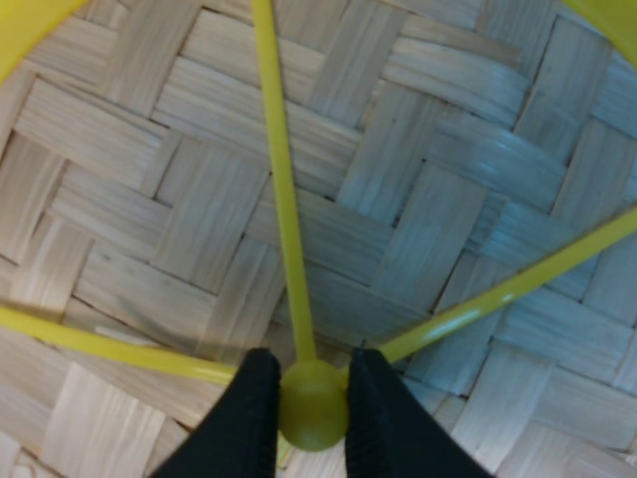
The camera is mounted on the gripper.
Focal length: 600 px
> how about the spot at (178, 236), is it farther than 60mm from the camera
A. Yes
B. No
A.
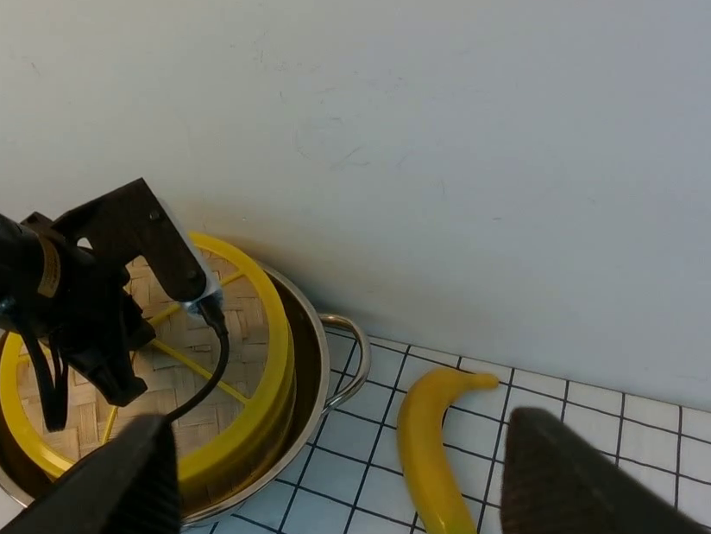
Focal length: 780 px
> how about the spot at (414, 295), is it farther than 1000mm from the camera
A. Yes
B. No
B.
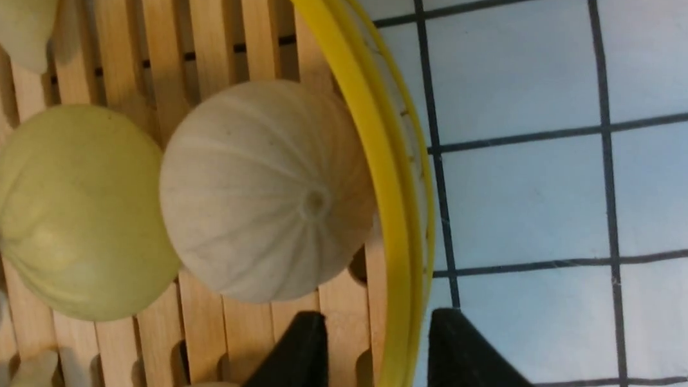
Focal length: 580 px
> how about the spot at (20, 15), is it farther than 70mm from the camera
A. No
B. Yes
B.
